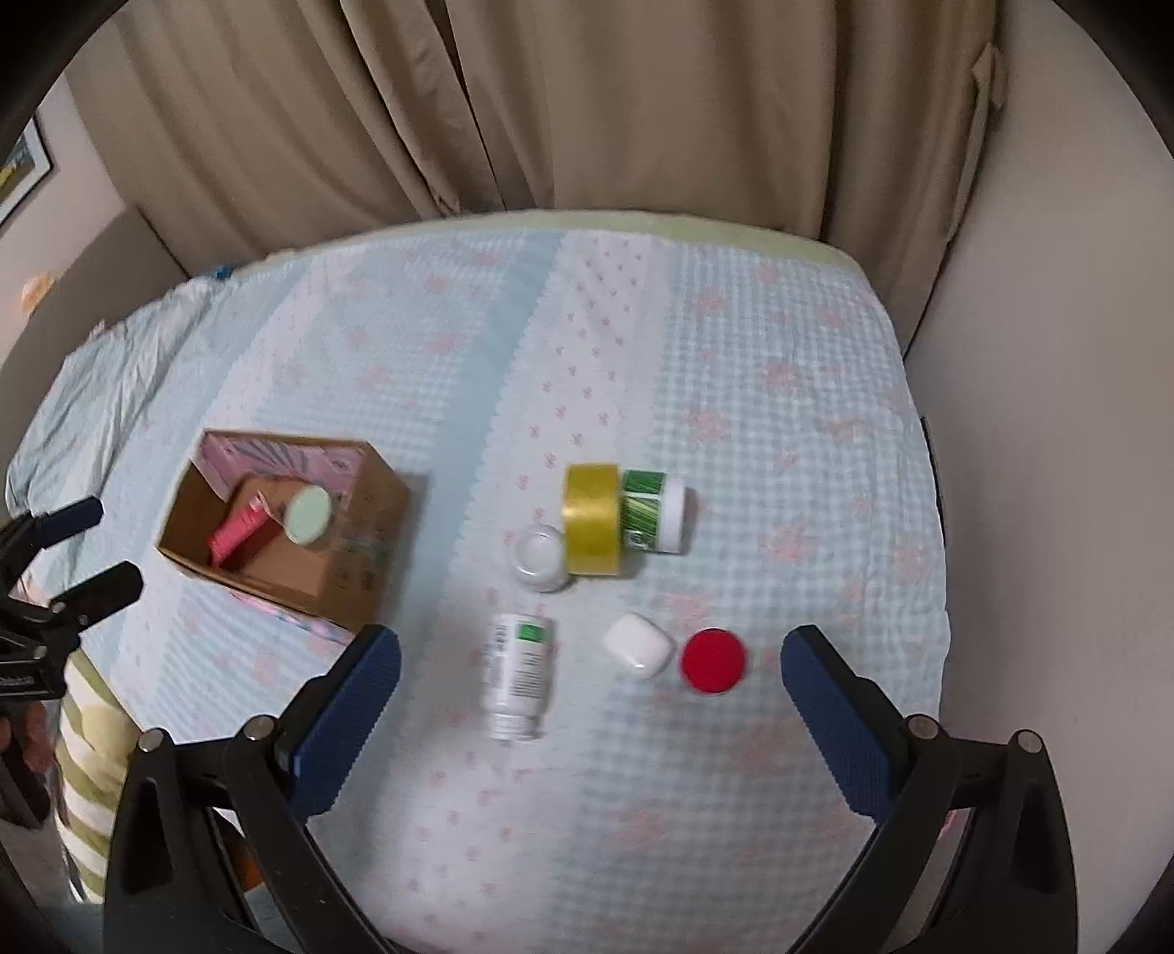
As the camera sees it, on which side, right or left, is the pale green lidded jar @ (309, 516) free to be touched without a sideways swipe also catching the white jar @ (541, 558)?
Left
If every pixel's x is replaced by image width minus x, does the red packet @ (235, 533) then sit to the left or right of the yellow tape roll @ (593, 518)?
Right
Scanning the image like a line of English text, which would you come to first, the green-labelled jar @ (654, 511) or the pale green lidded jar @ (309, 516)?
The pale green lidded jar
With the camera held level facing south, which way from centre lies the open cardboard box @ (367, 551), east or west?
East
